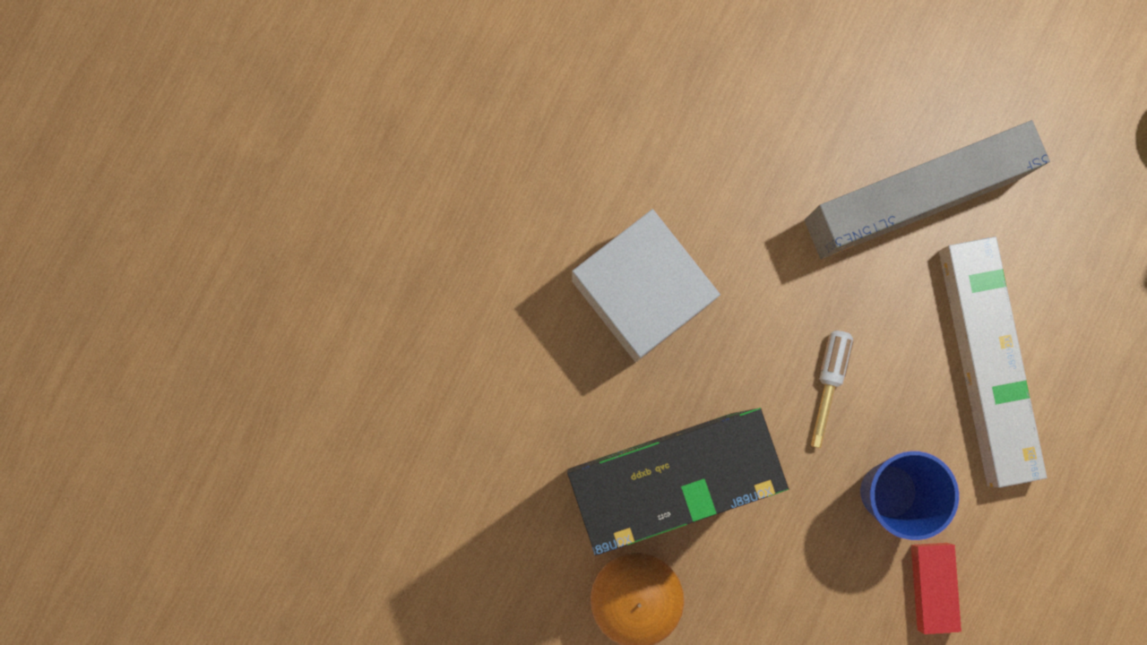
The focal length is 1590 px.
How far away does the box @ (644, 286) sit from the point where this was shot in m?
Around 1.26 m.
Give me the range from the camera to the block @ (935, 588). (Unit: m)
That's 1.30 m.
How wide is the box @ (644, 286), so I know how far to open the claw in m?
About 0.09 m, judging by the image.
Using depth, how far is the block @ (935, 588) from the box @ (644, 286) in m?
roughly 0.34 m
